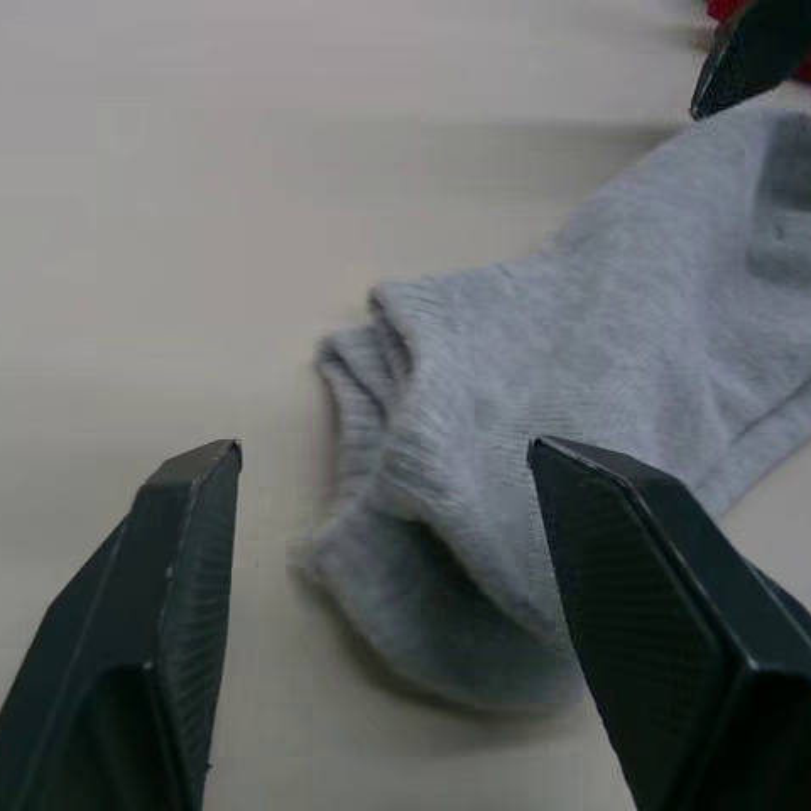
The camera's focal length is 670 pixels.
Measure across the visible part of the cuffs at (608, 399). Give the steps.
Real size ≈ 7.0 cm
Endpoints: (471, 271), (726, 510)
Size in pixels = sqrt((726 - 471)^2 + (510 - 271)^2) = 349 px
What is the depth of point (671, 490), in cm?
7.3
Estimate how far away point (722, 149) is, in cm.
18.7
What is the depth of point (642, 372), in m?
0.128
